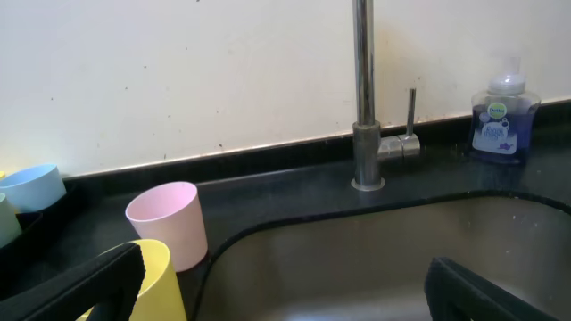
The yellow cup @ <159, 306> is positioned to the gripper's left.
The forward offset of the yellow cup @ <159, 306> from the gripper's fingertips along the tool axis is 6.4 cm.
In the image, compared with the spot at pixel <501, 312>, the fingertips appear higher.
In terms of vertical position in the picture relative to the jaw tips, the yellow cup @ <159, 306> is further down.
